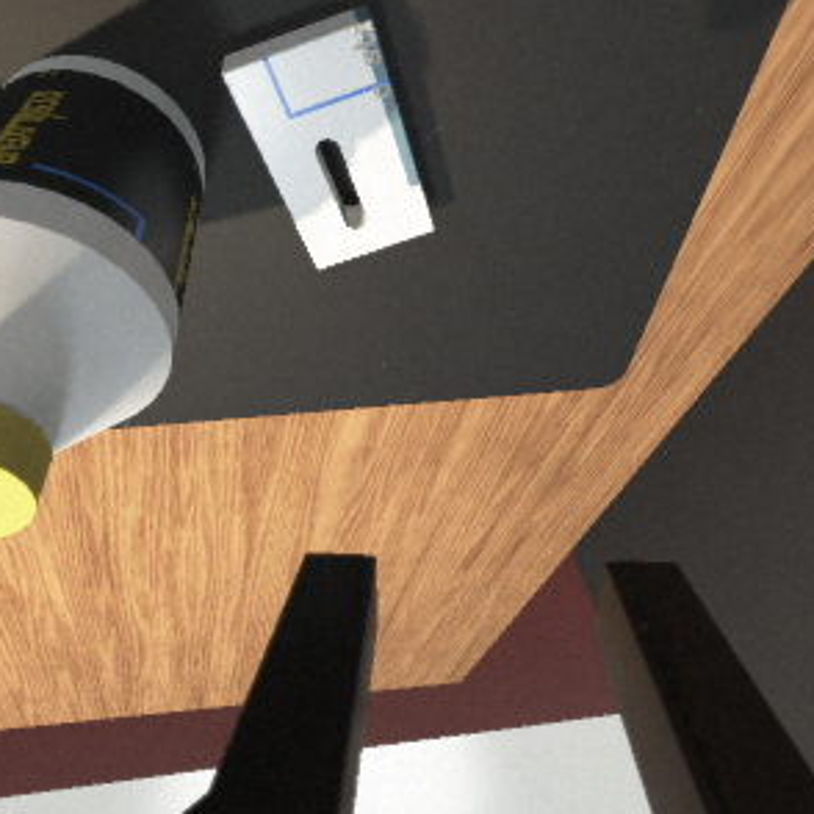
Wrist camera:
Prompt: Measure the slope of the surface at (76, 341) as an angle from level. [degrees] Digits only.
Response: 54

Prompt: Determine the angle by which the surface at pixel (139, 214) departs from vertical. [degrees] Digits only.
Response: 0

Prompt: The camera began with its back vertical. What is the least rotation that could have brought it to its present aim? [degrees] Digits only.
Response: 42

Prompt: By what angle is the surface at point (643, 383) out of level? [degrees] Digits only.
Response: 0

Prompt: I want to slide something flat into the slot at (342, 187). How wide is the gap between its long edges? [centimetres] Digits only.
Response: 1

